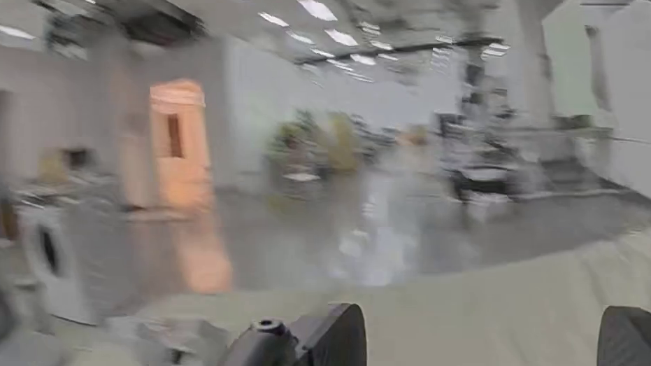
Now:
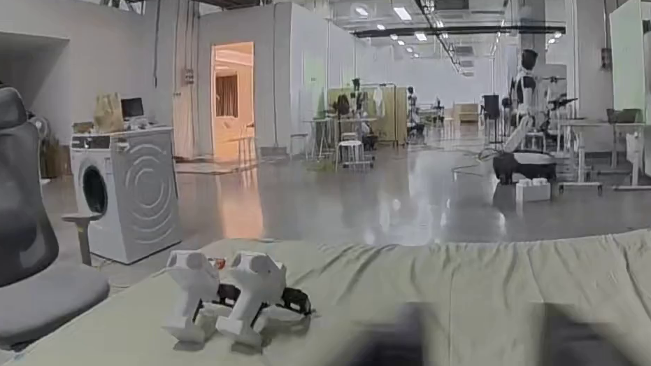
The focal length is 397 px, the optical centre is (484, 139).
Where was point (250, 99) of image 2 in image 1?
[197, 139]
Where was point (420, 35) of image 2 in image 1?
[361, 58]
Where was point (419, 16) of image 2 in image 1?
[358, 39]
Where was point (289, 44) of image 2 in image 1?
[230, 79]
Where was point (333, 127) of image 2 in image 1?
[283, 161]
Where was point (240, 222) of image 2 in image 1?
[199, 270]
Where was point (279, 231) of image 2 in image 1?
[240, 275]
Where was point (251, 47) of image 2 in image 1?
[193, 85]
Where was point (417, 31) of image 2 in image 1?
[358, 55]
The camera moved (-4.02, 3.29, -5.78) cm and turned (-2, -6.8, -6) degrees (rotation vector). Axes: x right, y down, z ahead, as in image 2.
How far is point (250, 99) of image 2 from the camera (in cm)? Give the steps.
Same point in image 1: (197, 139)
Lens distortion: too large to triangulate
Estimated depth ≈ 681.4 cm
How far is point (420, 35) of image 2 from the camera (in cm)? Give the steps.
Same point in image 1: (361, 58)
Lens distortion: small
Without the rotation = (361, 58) rotated by (2, 6.8, 6) degrees = (420, 36)
Parallax in y = 36 - 35 = 1 px, too small to triangulate
Estimated depth ≈ 768.1 cm
